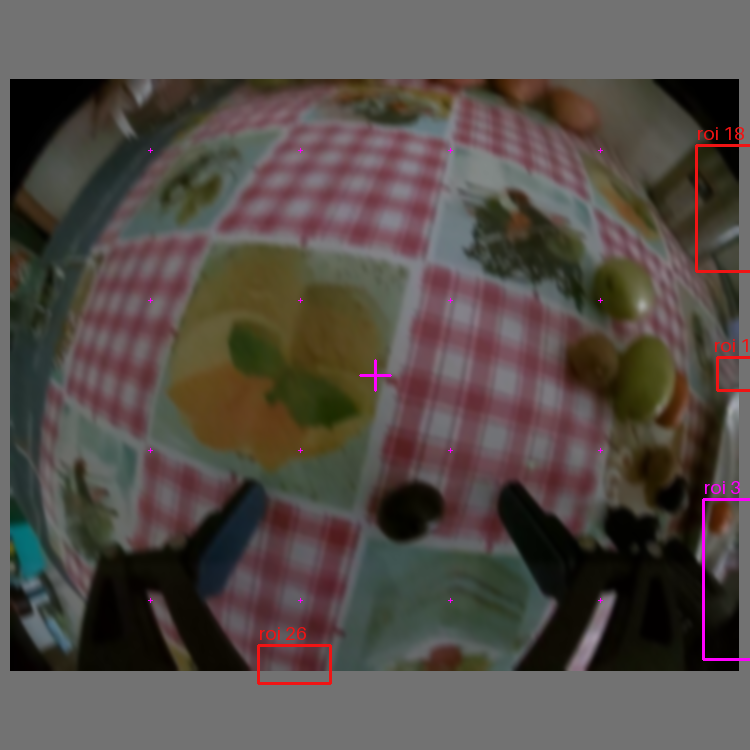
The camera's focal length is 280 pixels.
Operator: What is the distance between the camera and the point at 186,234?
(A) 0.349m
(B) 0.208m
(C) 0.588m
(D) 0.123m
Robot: (D) 0.123m
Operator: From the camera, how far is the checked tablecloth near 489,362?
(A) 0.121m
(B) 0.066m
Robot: (A) 0.121m
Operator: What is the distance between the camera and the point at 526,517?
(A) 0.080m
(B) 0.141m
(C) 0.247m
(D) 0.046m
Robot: (A) 0.080m
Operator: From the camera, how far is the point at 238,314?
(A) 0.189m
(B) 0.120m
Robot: (B) 0.120m
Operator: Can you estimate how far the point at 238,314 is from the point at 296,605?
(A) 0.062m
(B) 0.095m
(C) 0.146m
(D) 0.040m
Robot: (C) 0.146m
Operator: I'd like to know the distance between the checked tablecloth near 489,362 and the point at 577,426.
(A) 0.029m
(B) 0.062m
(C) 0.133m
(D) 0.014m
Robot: (B) 0.062m
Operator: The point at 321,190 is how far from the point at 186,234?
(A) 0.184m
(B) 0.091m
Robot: (B) 0.091m
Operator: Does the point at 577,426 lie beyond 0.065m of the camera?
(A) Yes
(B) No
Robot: (A) Yes
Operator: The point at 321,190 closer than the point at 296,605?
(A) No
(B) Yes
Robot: (A) No
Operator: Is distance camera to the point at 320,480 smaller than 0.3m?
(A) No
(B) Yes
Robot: (B) Yes
